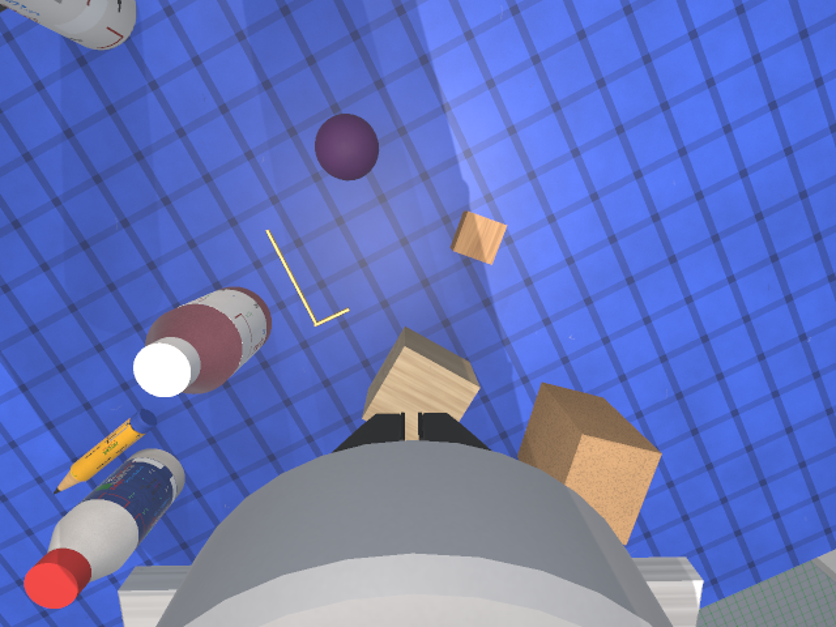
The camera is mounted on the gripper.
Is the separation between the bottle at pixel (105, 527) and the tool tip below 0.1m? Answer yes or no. No
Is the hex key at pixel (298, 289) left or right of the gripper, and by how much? Left 0.083m
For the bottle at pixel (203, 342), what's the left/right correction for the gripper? Left 0.117m
